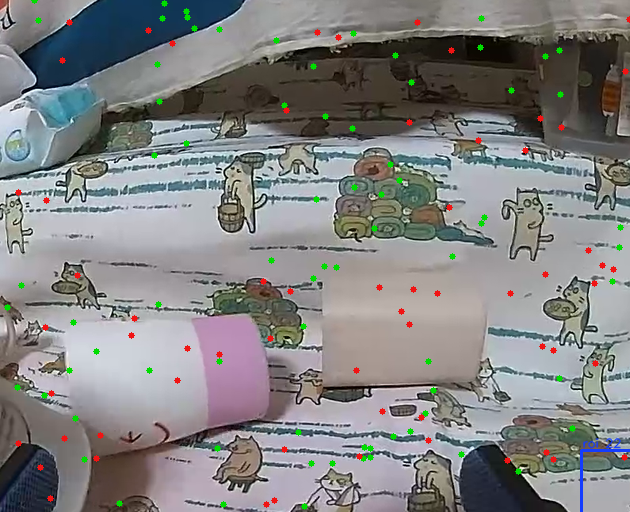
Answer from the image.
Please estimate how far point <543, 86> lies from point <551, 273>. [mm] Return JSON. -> {"value_mm": 136}
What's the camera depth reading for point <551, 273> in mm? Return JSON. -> {"value_mm": 327}
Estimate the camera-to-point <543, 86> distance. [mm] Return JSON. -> {"value_mm": 316}
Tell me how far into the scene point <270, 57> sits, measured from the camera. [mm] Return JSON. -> {"value_mm": 290}
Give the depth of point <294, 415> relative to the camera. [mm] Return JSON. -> {"value_mm": 284}
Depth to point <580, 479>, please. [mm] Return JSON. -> {"value_mm": 216}
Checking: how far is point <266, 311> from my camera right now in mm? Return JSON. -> {"value_mm": 367}
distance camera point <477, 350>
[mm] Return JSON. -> {"value_mm": 292}
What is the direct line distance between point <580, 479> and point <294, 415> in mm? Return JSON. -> {"value_mm": 175}
